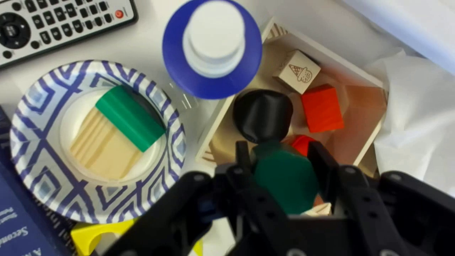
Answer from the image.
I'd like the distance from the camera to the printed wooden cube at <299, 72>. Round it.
25 cm

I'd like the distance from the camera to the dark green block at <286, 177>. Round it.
14 cm

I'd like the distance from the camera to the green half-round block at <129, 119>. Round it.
24 cm

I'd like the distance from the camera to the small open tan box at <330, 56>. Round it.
22 cm

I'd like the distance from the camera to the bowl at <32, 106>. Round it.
23 cm

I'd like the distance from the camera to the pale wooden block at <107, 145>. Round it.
27 cm

